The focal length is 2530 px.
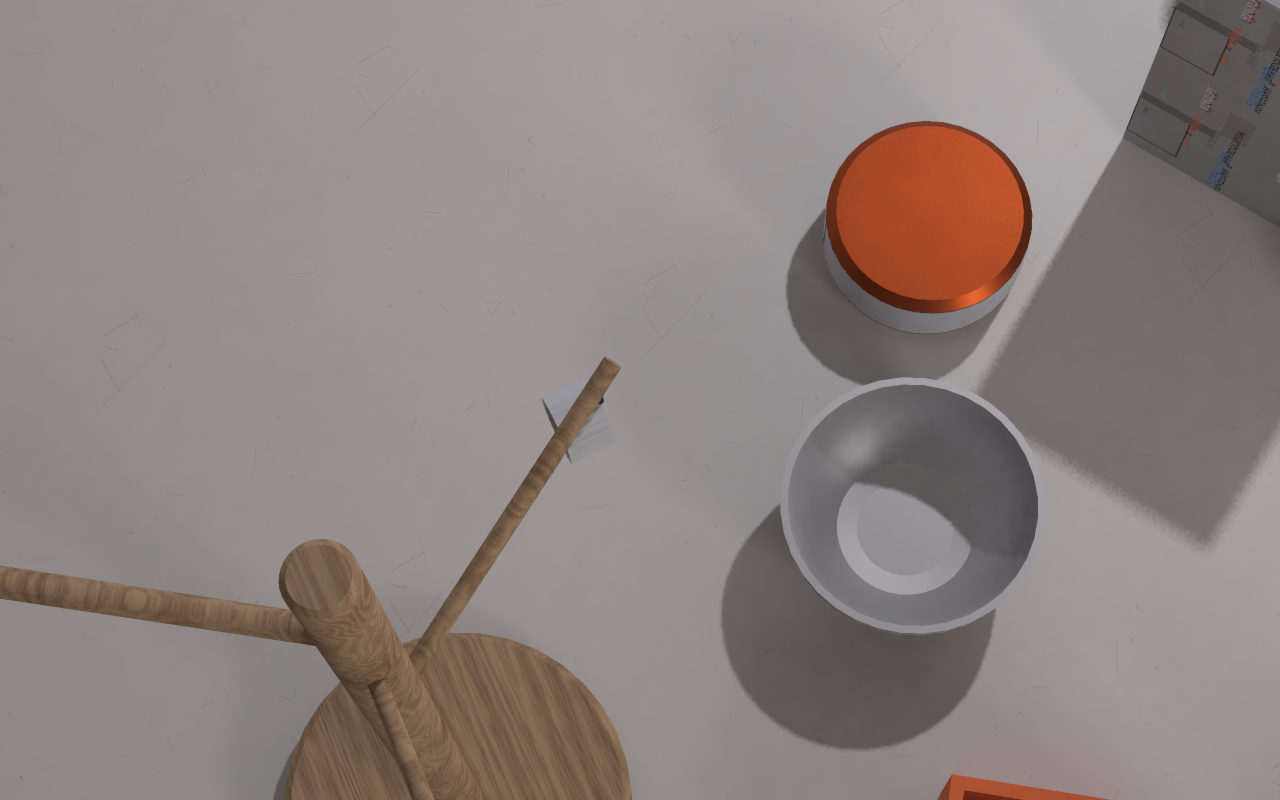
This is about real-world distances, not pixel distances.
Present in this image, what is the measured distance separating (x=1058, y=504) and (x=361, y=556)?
11.29 inches

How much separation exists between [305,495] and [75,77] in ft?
0.72

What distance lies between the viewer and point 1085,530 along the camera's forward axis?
1.03 meters

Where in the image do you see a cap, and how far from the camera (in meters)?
[591,430], 0.785 meters

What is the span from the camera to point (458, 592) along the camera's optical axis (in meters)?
0.78

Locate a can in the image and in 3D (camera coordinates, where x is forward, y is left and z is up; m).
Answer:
(926, 227), at (1.038, -0.118, 0.071)

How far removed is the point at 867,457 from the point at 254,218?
0.28m

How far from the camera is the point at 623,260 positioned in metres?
1.07

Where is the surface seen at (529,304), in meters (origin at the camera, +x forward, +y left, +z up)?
(1.069, 0.047, 0.040)

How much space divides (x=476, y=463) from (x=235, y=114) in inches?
7.54

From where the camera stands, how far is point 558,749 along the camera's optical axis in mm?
998

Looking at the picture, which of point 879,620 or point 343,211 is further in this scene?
point 343,211

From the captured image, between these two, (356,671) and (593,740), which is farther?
(593,740)

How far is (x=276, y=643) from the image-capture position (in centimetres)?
102.8

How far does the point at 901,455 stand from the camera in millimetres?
1039

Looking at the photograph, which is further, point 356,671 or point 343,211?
point 343,211

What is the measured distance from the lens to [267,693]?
3.352 feet

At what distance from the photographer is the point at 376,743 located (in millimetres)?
1000

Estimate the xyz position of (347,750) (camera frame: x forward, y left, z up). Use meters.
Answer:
(1.000, 0.116, -0.139)
